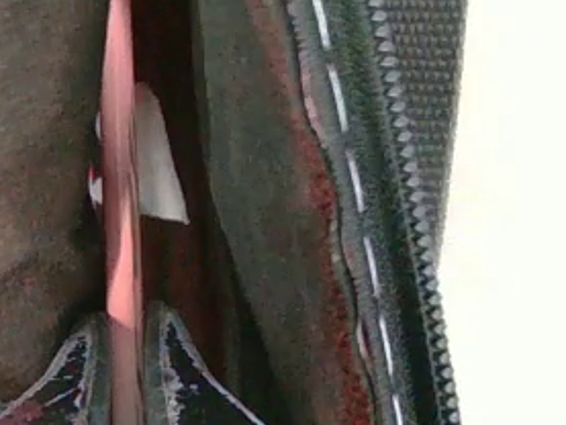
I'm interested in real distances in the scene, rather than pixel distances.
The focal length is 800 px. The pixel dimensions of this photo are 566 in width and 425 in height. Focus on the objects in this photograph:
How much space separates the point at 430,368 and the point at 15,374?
0.062 meters

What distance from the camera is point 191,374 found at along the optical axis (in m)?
0.109

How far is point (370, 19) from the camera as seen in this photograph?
9.5 cm

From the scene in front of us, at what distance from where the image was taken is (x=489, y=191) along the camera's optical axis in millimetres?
281

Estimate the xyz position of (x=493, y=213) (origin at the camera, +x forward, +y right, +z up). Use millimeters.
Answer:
(280, 69, 0)

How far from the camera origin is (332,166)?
9.9 centimetres

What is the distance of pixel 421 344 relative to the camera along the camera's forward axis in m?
0.100

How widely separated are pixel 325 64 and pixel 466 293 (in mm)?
193

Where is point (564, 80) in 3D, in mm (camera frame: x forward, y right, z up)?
(288, 94, 45)

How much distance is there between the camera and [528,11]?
29.2 cm

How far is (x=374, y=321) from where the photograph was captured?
101 millimetres

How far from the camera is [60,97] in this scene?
0.365ft

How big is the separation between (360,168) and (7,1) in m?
0.049

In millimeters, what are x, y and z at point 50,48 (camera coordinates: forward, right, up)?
(107, -32, 23)

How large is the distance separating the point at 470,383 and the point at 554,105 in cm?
9.8

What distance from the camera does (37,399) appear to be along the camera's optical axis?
0.096m
